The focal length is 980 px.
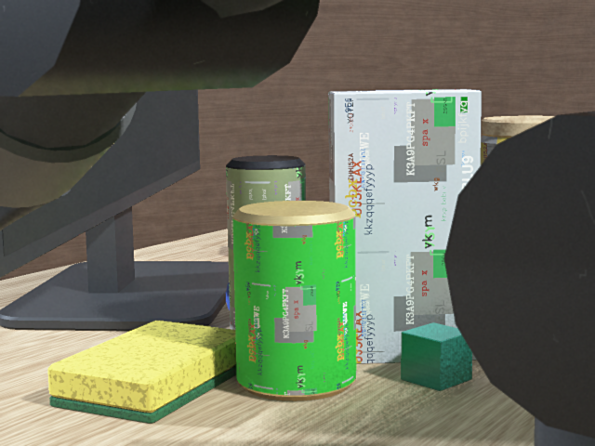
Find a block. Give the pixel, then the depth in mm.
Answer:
(435, 357), 586 mm

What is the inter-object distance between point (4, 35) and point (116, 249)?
583mm

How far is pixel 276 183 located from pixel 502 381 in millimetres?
399

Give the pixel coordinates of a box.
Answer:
[401, 203]

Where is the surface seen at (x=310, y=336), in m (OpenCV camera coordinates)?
(0.008, 0.066, 0.564)

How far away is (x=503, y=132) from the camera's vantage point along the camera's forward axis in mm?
834

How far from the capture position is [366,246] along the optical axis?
0.630m

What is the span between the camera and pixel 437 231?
631 millimetres

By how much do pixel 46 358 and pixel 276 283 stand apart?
0.200m

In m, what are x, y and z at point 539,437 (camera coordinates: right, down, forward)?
(0.065, 0.057, 0.261)

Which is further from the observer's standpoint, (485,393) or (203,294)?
(203,294)

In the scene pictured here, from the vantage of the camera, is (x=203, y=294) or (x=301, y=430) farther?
(x=203, y=294)

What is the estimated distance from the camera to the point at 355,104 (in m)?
0.615

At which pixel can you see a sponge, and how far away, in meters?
(145, 372), 0.552 meters

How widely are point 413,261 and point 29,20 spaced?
434 millimetres

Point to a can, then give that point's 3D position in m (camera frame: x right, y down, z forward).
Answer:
[295, 298], at (-0.001, 0.043, 0.560)

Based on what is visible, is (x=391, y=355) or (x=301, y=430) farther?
(x=391, y=355)

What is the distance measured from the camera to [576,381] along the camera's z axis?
226 millimetres

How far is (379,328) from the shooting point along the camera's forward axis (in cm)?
63.9

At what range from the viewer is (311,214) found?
1.847 ft

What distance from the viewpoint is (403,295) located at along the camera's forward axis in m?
0.636
